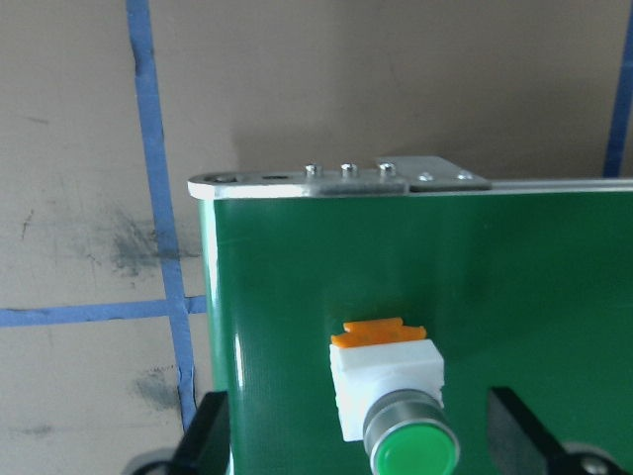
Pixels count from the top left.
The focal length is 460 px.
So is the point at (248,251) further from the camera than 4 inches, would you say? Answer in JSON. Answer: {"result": true}
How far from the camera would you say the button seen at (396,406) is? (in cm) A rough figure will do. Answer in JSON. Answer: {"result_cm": 16}
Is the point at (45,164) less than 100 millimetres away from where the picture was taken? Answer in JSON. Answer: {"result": false}
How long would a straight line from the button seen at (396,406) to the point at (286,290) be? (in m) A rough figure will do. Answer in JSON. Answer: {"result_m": 0.06}
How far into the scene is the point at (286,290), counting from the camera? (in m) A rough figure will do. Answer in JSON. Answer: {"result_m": 0.18}
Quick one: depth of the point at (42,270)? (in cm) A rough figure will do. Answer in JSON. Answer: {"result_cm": 24}
